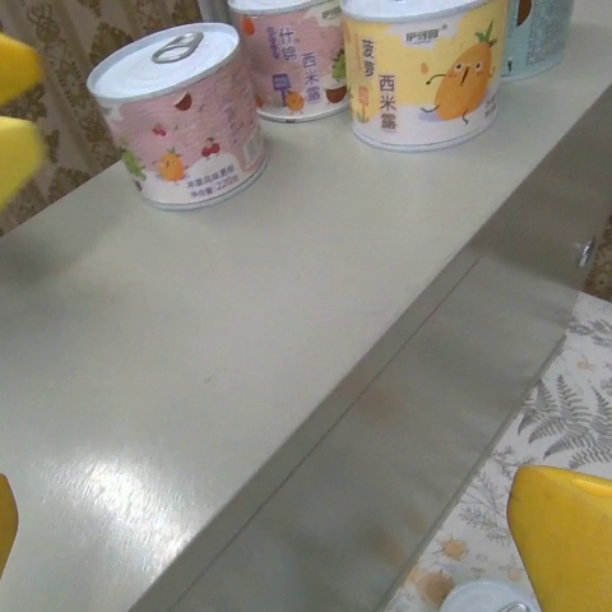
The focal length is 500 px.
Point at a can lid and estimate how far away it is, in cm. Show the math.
Location: (171, 58)
Opposite edges: (89, 90), (236, 33)
Apparent size = √((236 - 89)² + (90 - 33)²) = 158 px
Real size ≈ 7.6 cm
Depth = focal length × real size / apparent size = 500 × 7.6 / 158 = 24.1 cm
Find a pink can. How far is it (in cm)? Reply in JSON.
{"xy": [291, 37], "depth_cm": 25.7}
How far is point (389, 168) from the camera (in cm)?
24.0
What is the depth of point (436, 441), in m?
0.30
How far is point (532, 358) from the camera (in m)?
0.44
